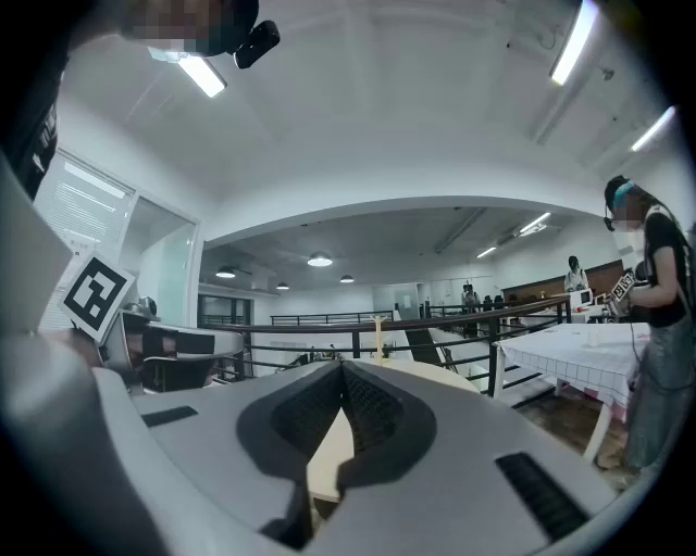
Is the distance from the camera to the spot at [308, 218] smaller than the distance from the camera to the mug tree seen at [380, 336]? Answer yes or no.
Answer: No.
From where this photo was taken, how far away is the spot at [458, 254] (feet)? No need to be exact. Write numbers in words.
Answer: Nineteen feet.
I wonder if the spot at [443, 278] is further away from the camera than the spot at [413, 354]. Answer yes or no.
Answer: Yes.
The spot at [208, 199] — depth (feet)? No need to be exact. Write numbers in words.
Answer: Six feet.
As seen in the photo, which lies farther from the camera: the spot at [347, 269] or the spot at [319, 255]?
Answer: The spot at [347, 269].
